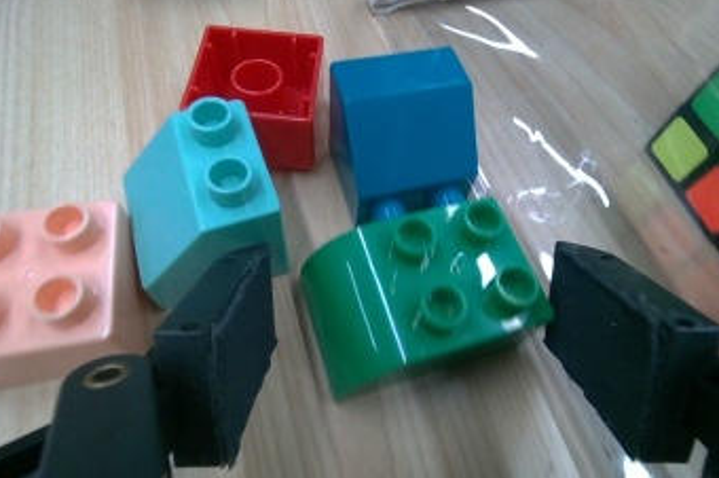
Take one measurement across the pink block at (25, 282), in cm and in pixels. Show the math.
Actual size: about 3.5 cm
Edges: (17, 211), (38, 379)
Size in pixels = sqrt((38 - 17)^2 + (379 - 211)^2) = 169 px
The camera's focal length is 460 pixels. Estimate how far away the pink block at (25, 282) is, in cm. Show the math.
Depth = focal length * actual size / size in pixels = 460 * 3.5 / 169 = 9.5 cm
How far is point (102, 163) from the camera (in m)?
0.13
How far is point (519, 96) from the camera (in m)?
0.15
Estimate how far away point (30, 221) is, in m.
0.09
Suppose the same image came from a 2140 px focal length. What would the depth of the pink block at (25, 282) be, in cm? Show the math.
Depth = focal length * actual size / size in pixels = 2140 * 3.5 / 169 = 44.3 cm
